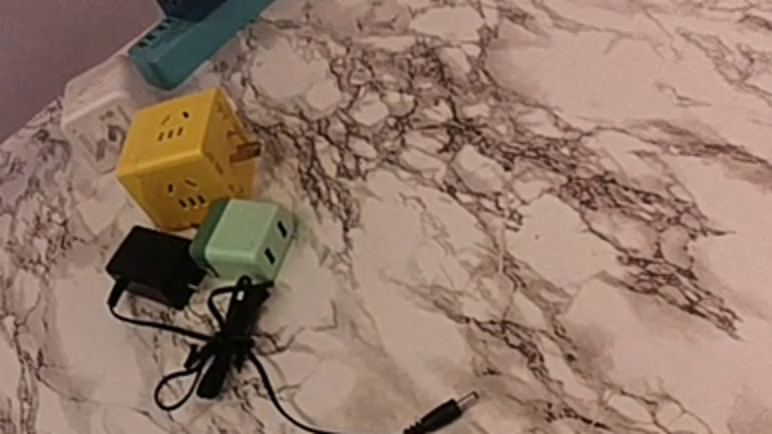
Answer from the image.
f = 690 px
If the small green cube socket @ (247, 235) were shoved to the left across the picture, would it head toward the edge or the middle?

The edge

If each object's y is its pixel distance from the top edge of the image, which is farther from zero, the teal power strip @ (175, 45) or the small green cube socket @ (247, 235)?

The small green cube socket

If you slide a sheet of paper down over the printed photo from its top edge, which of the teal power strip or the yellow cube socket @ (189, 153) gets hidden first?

The teal power strip

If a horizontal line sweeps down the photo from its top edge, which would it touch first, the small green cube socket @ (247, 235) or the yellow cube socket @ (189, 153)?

The yellow cube socket

